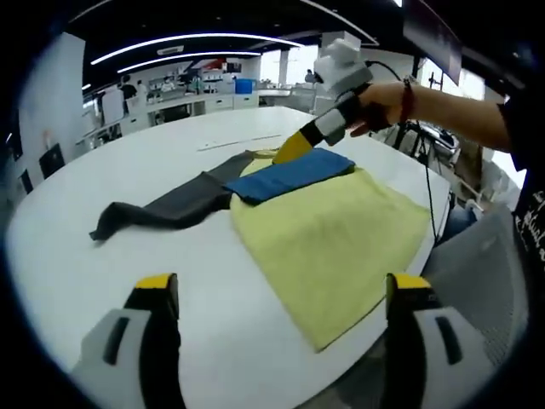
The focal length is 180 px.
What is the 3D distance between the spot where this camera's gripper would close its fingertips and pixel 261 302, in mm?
80

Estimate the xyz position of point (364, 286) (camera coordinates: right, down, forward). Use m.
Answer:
(0.105, 0.108, 0.190)

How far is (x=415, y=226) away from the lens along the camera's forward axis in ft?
0.92

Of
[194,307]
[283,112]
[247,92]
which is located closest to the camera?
[194,307]

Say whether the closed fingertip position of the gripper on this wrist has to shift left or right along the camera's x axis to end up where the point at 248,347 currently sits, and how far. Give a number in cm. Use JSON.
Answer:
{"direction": "left", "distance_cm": 2.9}

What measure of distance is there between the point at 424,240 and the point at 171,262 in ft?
1.37

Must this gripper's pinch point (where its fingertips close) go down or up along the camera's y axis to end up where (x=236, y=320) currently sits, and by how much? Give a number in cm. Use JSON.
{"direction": "down", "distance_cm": 7.4}

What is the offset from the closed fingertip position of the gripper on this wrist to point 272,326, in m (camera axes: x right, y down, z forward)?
(-0.005, 0.079, 0.027)

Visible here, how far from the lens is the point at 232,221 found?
0.882ft

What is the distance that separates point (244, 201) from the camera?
0.987 ft

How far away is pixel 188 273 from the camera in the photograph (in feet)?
0.62

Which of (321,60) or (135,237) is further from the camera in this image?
(135,237)

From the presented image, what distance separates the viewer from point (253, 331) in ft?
0.47

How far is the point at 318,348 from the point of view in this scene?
13.1 cm

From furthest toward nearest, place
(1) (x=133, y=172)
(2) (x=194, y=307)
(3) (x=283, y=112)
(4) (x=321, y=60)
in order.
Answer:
(3) (x=283, y=112) > (1) (x=133, y=172) > (4) (x=321, y=60) > (2) (x=194, y=307)

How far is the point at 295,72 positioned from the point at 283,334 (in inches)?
251.30

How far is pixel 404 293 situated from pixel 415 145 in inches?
82.67

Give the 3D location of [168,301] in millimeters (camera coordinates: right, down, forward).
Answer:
(-57, 51, 67)

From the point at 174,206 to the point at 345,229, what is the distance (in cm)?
29.4

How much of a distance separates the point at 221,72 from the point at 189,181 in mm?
6447

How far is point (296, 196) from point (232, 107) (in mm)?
2378

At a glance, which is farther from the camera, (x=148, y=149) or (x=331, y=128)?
(x=148, y=149)

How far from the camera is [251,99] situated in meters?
2.29

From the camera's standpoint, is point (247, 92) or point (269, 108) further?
point (247, 92)

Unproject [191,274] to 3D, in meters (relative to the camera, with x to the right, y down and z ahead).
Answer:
(-0.110, 0.092, 0.189)

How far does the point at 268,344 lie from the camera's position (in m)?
0.14

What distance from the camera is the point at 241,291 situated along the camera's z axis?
0.595 feet
